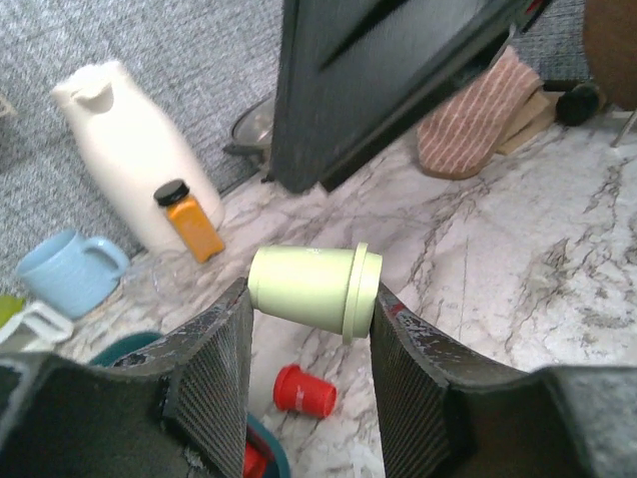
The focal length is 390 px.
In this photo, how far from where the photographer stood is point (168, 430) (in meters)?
0.060

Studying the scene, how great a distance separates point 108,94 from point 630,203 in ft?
1.821

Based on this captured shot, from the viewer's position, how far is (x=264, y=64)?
28.62 inches

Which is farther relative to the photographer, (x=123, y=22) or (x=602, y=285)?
(x=123, y=22)

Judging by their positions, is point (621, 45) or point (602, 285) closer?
point (602, 285)

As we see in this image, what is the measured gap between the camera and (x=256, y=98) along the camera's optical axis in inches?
28.98

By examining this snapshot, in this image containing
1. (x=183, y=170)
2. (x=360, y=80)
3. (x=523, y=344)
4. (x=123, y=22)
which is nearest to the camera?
(x=360, y=80)

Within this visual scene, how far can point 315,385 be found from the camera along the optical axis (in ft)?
0.967

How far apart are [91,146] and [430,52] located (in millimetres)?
479

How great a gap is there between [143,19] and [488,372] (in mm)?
684

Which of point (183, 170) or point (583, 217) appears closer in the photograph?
point (583, 217)

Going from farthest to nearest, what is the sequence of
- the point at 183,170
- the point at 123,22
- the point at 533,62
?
the point at 533,62 → the point at 123,22 → the point at 183,170

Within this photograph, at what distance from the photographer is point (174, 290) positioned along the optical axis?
0.498 metres

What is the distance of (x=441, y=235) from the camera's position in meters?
0.414

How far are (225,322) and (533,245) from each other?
34.6 centimetres

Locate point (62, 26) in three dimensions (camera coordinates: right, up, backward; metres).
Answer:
(-0.343, 0.285, -0.521)

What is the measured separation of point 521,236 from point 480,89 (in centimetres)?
20.5

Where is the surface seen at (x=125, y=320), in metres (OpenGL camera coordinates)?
(-0.240, -0.101, -0.484)

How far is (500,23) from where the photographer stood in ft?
0.283

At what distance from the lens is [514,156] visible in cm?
48.0

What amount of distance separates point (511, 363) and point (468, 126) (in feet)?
1.008

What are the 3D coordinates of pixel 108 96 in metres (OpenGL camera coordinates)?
(-0.241, 0.163, -0.447)

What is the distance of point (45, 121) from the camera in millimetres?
539
